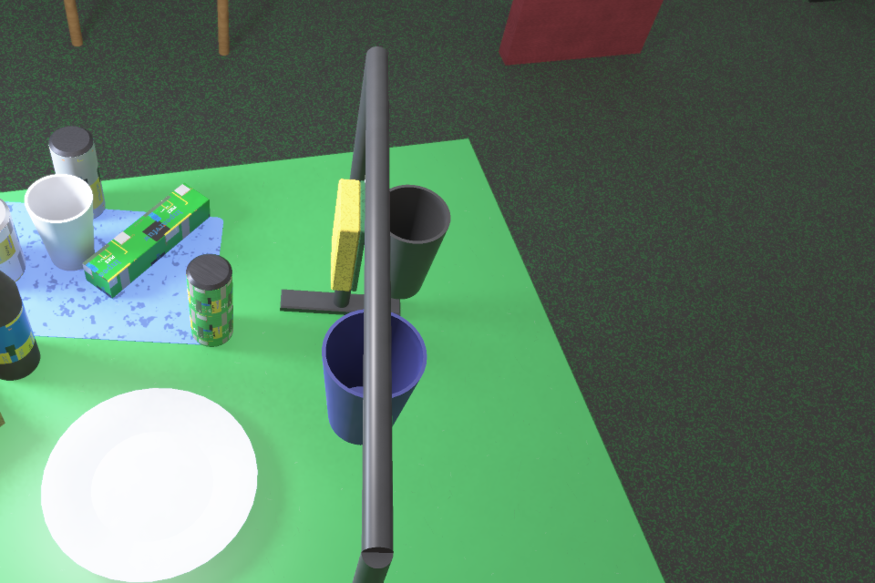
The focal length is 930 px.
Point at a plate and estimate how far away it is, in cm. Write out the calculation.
Position in the image: (149, 485)
Endpoints: (42, 485), (256, 485)
Size in the image = 256 - 42 = 214 px
Actual size ≈ 23.3 cm
Distance from the camera = focal length * actual size / size in the image = 930 * 23.3 / 214 = 101.3 cm
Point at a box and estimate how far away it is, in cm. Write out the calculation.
Position in the image: (147, 240)
Endpoints: (93, 284), (201, 194)
Size in the image = sqrt((201 - 93)^2 + (284 - 194)^2) = 141 px
Actual size ≈ 18.9 cm
Distance from the camera = focal length * actual size / size in the image = 930 * 18.9 / 141 = 124.7 cm
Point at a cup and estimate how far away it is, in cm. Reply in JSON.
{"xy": [350, 371], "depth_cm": 79.1}
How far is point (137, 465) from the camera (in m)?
1.071
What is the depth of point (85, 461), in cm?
105.9
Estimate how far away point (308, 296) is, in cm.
123.6
